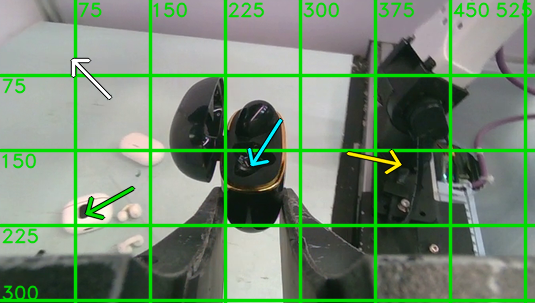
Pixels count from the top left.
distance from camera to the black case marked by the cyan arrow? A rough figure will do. 12 cm.
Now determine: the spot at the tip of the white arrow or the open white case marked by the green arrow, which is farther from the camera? The spot at the tip of the white arrow.
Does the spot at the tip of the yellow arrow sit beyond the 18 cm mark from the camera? Yes.
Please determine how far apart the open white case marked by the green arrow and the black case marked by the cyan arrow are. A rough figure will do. 32 cm.
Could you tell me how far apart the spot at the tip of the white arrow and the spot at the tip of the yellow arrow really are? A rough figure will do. 61 cm.
